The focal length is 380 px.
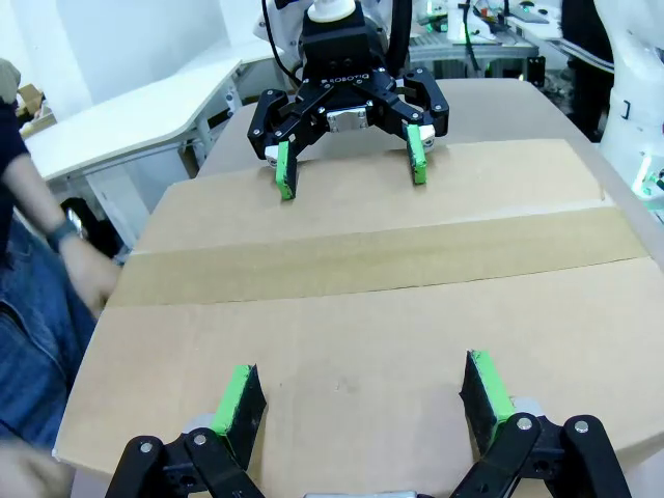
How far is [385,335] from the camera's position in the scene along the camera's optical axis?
0.170 m

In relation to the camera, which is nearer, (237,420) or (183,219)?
(237,420)

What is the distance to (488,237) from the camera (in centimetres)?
20.8

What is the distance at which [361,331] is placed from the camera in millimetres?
174

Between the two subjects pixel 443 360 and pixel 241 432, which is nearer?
pixel 241 432

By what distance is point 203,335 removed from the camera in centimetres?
18.6

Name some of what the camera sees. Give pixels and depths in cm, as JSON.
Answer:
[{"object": "cardboard", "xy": [363, 301], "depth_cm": 18.7}]

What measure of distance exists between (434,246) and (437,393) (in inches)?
3.48

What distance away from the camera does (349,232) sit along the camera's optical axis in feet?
0.737

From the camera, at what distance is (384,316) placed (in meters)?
0.179

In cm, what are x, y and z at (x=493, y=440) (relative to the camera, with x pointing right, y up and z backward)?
(5.1, -5.5, -9.7)

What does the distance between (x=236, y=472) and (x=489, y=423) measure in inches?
2.98

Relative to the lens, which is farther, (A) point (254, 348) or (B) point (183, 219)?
(B) point (183, 219)

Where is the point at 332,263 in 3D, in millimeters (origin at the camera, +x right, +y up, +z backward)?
(5, -3, -209)

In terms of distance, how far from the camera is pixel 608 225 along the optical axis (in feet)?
0.638

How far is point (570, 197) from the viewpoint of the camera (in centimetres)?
22.0

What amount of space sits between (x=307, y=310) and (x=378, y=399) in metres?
0.060

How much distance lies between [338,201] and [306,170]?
8.0 centimetres
